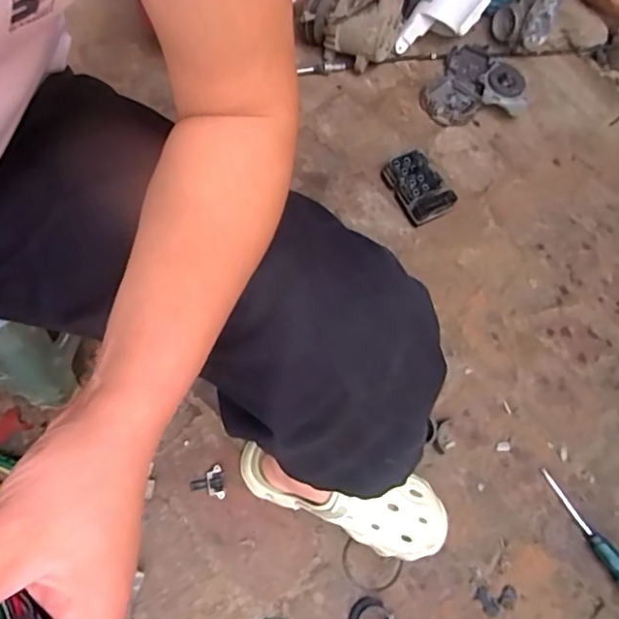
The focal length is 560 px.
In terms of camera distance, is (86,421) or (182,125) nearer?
(86,421)

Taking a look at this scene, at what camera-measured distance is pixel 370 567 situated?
774mm

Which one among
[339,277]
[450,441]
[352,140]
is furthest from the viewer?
[352,140]

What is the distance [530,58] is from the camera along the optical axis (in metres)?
1.202

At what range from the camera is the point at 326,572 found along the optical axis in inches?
29.88

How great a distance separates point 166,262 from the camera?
0.276 meters

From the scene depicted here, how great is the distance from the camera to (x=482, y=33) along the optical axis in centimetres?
117.8

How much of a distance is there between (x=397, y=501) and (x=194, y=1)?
612mm

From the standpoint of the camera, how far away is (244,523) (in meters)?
0.755

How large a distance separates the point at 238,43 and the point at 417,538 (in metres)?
0.601

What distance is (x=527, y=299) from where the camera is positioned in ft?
3.188

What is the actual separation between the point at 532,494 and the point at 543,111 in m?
0.745

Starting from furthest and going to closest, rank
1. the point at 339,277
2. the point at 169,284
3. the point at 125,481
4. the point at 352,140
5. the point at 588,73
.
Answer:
the point at 588,73 → the point at 352,140 → the point at 339,277 → the point at 169,284 → the point at 125,481

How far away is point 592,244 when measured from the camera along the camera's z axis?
1.041 m

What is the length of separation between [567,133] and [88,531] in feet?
3.879

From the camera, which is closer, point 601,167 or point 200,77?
point 200,77

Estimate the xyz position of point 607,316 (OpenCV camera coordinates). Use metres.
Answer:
(0.499, 0.009, 0.991)

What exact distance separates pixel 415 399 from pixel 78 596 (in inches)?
9.39

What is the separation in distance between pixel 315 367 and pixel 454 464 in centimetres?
58.1

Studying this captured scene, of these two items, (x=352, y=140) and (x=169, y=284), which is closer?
(x=169, y=284)

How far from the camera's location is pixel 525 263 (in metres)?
1.001

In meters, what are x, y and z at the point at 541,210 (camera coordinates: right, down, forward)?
(0.421, -0.182, 1.052)

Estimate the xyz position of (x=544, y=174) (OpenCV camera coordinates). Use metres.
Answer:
(0.444, -0.258, 1.093)
